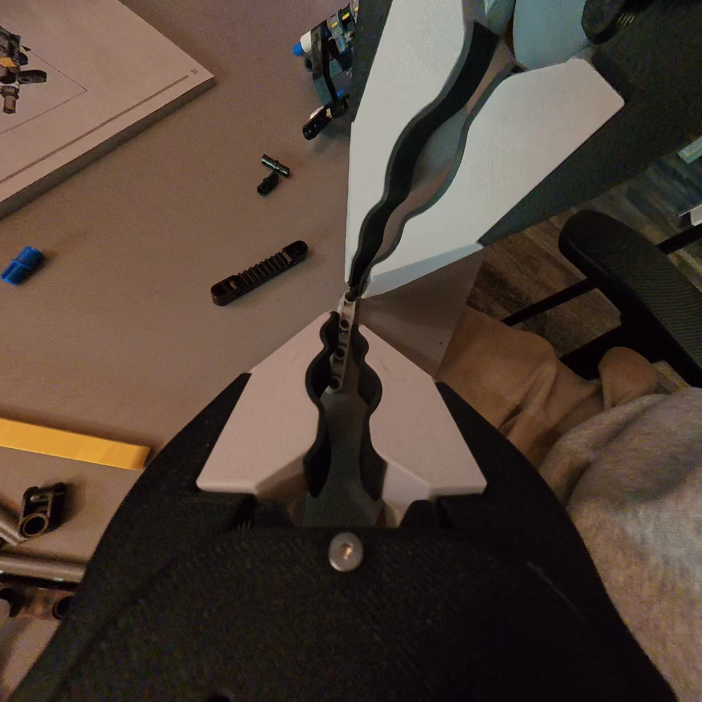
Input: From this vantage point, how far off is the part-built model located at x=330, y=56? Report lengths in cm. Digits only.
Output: 18.5
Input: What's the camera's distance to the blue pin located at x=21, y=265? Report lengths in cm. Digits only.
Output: 11.3
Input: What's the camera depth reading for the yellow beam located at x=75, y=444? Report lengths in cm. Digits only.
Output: 10.1
